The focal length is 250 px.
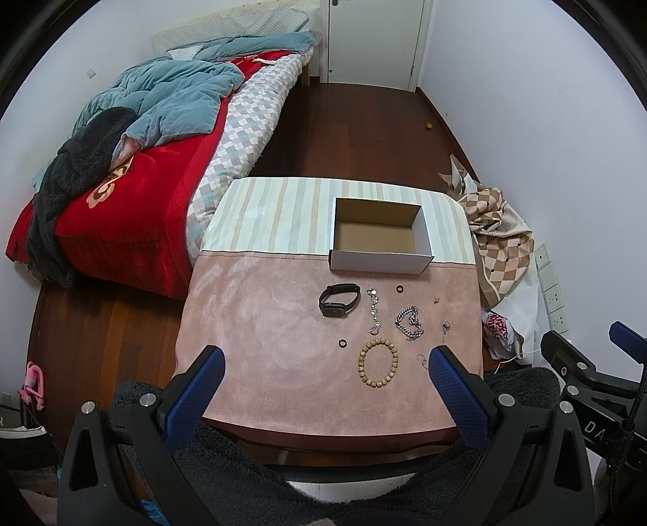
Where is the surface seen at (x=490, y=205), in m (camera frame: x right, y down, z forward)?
(0.624, -0.257, 0.759)

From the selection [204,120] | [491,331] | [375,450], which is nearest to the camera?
[375,450]

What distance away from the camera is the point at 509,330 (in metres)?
0.656

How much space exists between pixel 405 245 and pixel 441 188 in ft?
3.198

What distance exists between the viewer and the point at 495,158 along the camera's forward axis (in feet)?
3.119

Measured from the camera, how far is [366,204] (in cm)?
46.2

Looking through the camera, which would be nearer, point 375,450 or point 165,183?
point 375,450

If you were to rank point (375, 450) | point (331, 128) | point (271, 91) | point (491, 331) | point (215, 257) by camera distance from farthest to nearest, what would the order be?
point (331, 128) > point (271, 91) > point (491, 331) > point (215, 257) > point (375, 450)

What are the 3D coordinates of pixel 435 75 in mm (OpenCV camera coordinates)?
(914, -1653, 1410)

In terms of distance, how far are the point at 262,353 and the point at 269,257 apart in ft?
0.607

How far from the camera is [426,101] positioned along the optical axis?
5.592 feet

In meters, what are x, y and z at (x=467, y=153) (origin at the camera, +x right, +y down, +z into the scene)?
(0.896, -0.758, 1.240)

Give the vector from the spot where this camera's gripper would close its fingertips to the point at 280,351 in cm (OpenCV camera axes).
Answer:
(-7.5, 9.3, 26.4)

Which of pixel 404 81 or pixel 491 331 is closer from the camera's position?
pixel 491 331

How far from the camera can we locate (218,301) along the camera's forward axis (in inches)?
16.93

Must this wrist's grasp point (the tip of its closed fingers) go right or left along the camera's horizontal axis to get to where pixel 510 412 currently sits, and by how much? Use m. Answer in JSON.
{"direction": "right", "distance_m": 0.061}

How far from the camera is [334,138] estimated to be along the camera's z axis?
1.387m

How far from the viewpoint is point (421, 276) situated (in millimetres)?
460

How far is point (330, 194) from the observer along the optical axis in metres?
0.552

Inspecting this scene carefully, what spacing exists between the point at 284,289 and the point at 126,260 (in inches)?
20.33

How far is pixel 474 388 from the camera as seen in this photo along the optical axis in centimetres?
7.3

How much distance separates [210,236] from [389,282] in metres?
0.383

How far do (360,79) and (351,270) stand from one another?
2.326 m

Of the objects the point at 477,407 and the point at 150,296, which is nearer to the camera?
the point at 477,407

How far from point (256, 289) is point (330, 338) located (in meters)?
0.160

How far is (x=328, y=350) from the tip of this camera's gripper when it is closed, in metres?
0.282

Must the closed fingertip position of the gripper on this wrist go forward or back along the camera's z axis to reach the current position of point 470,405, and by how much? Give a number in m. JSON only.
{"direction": "back", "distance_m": 0.062}
